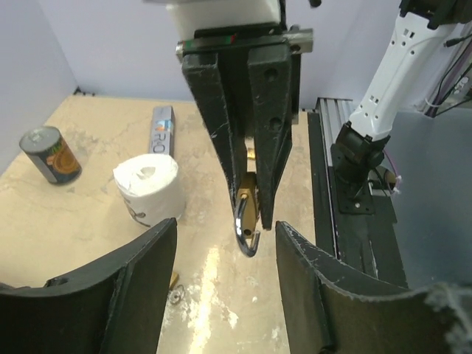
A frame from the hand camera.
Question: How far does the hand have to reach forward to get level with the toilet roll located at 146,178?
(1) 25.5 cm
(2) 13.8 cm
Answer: 1

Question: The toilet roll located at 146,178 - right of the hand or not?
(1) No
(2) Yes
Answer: 1

